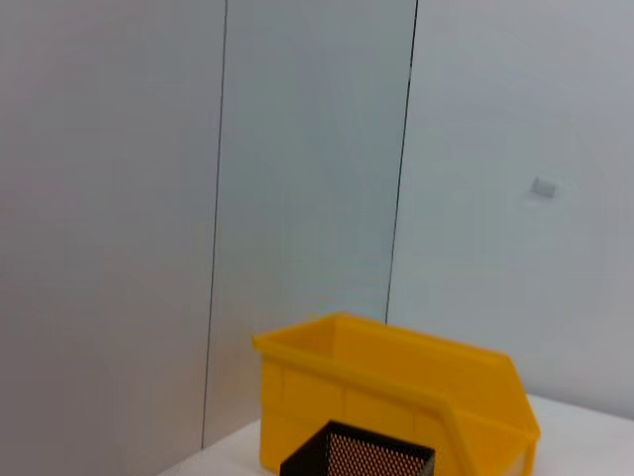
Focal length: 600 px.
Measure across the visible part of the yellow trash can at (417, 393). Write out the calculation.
Physical span ≈ 23.2 cm
Endpoints: (262, 391), (525, 396)
Span in the image = sqrt((525 - 262)^2 + (396 - 391)^2) = 263 px
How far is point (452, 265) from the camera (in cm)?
86.9
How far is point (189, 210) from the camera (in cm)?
52.0
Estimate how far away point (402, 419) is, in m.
0.46
